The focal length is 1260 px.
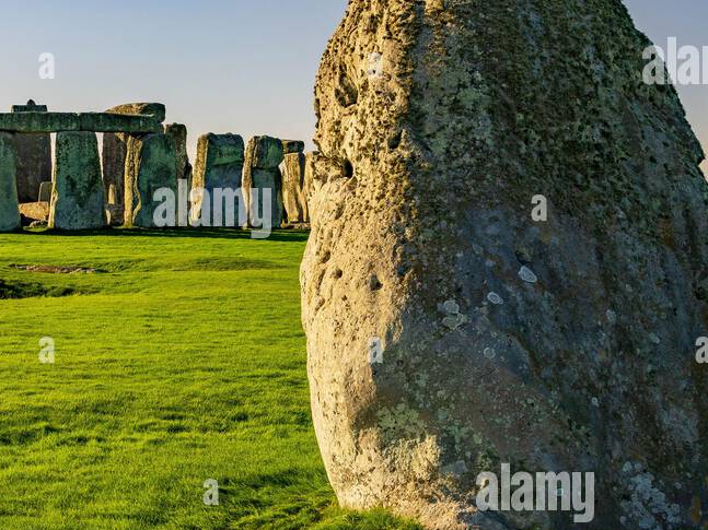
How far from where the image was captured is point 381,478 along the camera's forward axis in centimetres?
860

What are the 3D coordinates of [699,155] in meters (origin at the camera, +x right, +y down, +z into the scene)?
(2.44, -0.78, 9.26)

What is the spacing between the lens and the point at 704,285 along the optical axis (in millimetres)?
8860

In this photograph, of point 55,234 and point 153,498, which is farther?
point 55,234

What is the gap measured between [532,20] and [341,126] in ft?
5.01

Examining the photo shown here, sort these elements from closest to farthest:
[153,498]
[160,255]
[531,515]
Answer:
1. [531,515]
2. [153,498]
3. [160,255]

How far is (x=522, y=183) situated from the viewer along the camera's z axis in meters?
8.58

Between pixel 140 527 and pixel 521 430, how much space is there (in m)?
2.93

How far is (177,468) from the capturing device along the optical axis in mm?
10826

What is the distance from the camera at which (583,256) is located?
8567 mm

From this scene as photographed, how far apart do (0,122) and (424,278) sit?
31.3m

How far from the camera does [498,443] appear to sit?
26.9 ft

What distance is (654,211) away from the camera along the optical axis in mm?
8821

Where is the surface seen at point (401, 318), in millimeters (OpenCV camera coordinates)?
(303, 351, 8322)

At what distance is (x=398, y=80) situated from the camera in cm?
881

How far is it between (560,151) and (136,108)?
122 feet

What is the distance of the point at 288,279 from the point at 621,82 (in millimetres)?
17198

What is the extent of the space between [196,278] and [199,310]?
506cm

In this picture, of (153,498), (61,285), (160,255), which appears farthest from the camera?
(160,255)

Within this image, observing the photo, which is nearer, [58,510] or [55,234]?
[58,510]

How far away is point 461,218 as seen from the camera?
8.40m

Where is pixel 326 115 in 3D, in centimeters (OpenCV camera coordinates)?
(-21, -113, 956)

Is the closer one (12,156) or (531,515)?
(531,515)
